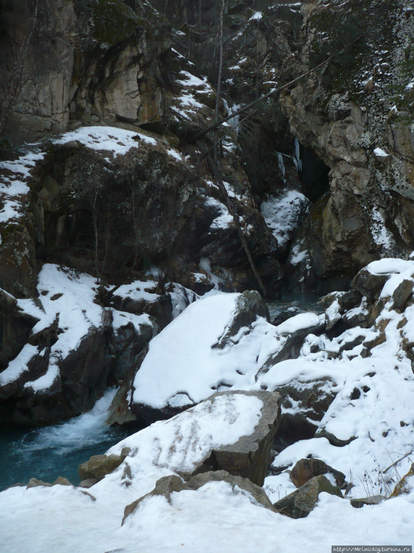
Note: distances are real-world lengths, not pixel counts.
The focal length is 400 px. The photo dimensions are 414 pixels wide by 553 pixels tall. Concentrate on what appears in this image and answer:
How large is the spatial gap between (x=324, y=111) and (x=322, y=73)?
1.58 meters

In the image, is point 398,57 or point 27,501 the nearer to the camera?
point 27,501

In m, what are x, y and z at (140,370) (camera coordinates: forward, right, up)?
(9.37, -1.57, -2.22)

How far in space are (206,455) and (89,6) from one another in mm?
17987

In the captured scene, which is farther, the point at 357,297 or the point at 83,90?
the point at 83,90

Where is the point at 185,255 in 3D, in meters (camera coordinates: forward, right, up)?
(16.81, -0.92, 0.90)

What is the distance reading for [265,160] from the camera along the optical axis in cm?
2498

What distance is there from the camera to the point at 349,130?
15.8 meters

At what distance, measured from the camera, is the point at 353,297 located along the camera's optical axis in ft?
28.3

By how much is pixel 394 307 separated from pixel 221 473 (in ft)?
15.7

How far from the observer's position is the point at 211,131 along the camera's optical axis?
68.9 feet

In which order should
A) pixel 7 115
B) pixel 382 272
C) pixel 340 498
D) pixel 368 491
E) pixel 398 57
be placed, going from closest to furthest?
pixel 340 498 → pixel 368 491 → pixel 382 272 → pixel 7 115 → pixel 398 57

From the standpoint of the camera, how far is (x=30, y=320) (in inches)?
403

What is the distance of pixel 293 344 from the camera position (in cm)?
827

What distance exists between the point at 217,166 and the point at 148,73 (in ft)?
17.3

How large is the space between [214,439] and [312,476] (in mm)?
1473

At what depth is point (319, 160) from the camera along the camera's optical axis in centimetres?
2402

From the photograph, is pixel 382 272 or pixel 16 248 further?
pixel 16 248

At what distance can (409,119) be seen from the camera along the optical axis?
1269 centimetres

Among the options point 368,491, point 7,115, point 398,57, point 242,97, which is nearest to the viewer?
point 368,491

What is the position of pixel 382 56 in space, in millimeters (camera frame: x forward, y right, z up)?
(15227, 6742, 8429)

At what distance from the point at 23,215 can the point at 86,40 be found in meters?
8.69

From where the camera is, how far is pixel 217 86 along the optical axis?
2102cm
